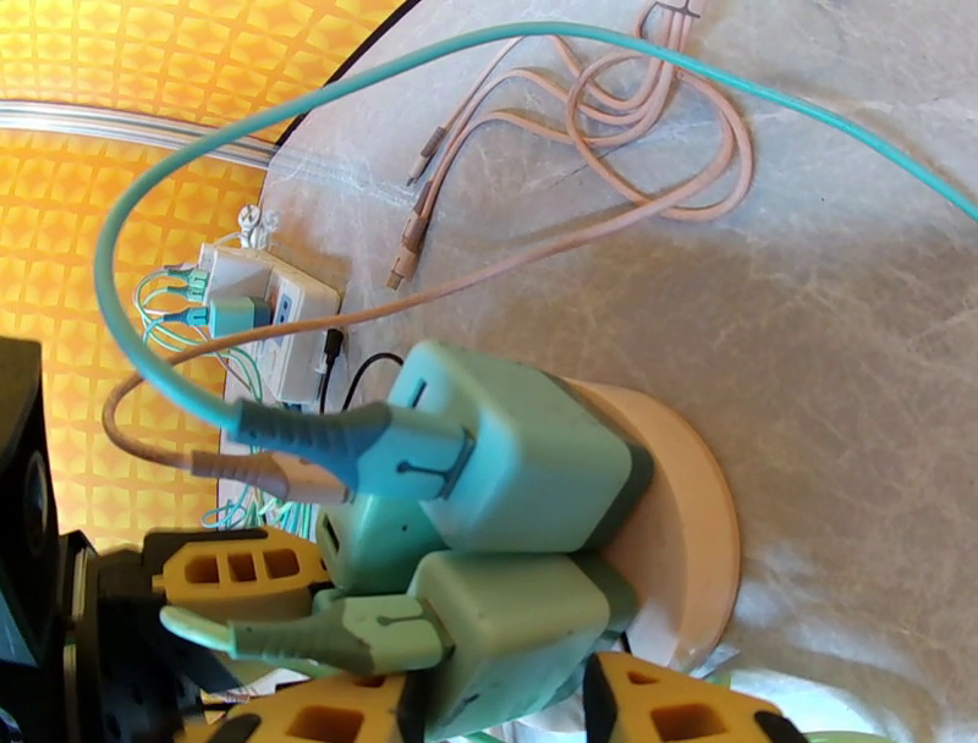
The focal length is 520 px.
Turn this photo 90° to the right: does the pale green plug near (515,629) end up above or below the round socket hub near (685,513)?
above
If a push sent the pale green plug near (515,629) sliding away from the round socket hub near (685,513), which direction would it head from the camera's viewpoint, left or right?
left
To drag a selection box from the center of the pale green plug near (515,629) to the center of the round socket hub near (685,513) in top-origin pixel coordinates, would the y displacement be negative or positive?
negative
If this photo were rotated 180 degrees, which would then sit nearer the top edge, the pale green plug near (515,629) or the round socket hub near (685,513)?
the pale green plug
